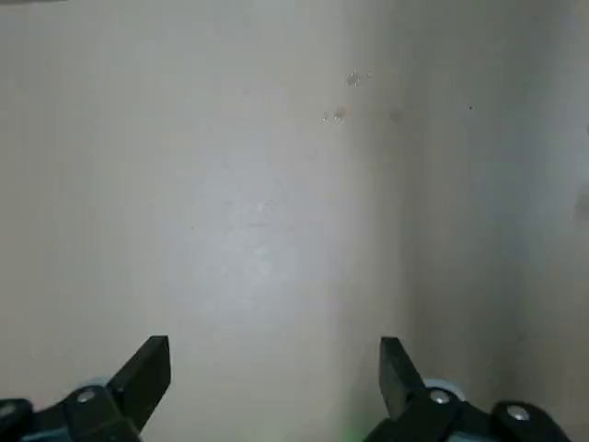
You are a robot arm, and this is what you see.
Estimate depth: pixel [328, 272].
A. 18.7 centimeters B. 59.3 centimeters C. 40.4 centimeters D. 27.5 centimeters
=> B
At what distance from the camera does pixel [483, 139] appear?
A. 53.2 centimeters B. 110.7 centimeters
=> A
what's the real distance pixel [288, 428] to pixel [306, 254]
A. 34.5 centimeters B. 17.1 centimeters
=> A
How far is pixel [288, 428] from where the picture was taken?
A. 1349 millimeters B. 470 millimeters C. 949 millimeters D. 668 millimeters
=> D
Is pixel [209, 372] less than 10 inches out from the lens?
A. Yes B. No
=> B
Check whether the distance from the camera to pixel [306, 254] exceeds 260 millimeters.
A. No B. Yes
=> B
